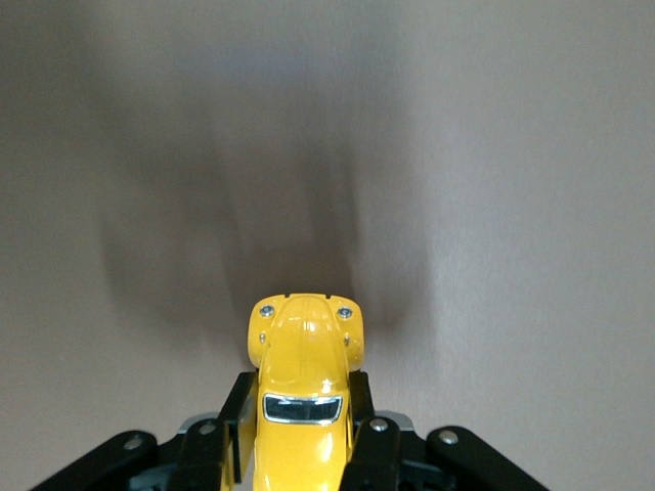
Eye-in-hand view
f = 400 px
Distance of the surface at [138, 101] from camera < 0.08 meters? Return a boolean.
false
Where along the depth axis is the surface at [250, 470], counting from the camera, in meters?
It's about 0.181 meters away.
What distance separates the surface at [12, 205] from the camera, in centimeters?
About 17.1 centimeters.
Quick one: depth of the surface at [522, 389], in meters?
Around 0.173 meters.
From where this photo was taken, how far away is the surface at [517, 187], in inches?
6.3 inches.
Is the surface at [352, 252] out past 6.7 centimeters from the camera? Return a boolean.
true
